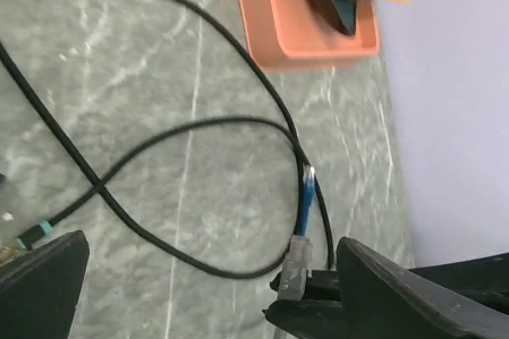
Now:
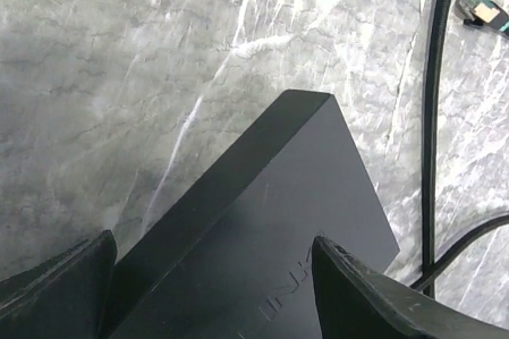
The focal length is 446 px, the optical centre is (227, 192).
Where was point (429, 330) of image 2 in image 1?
on the gripper
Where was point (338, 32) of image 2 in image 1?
out of view
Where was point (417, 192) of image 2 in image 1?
[40, 125]
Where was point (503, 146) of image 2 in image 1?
[147, 67]
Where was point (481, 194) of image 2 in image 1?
[141, 112]
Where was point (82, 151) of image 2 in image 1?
out of view
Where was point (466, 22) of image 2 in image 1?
out of view
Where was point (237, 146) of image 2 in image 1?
out of view
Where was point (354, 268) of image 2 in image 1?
on the gripper
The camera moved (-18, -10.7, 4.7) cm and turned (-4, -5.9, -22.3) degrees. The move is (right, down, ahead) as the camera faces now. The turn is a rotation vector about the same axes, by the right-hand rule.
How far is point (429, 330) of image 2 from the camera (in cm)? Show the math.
Match in image 1: it moves with the camera, so can't triangulate
Estimated depth ≈ 7.2 cm
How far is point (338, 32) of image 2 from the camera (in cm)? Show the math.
Match in image 1: out of view, so can't triangulate
Estimated depth ≈ 19.2 cm
